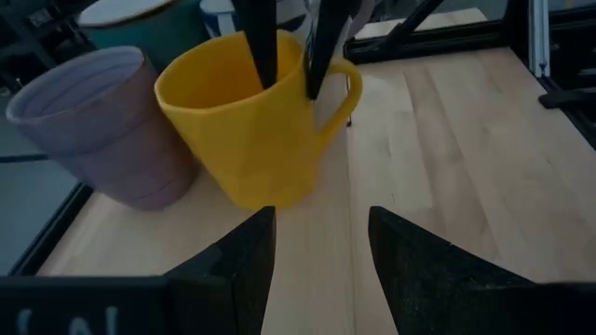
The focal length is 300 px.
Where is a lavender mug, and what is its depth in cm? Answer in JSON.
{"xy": [102, 121], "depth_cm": 16.5}
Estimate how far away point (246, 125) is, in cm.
15.9
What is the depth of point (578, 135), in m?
0.391
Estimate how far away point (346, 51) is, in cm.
62.3
